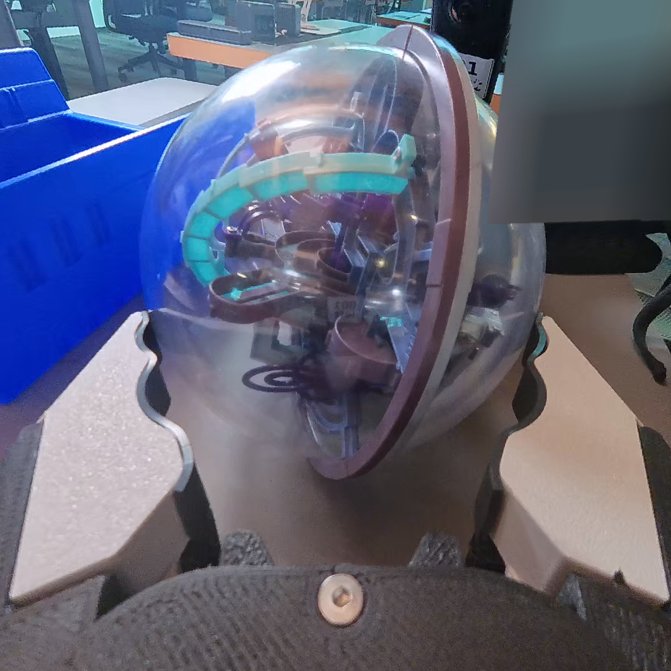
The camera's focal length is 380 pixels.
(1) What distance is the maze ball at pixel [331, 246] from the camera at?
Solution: 10.3 cm
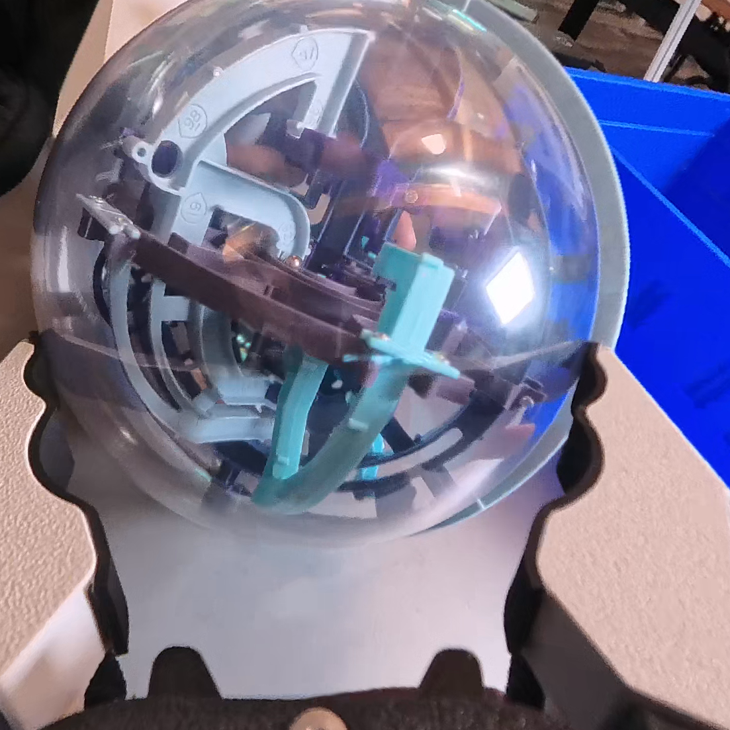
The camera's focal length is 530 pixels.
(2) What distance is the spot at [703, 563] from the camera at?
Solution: 7.5 cm
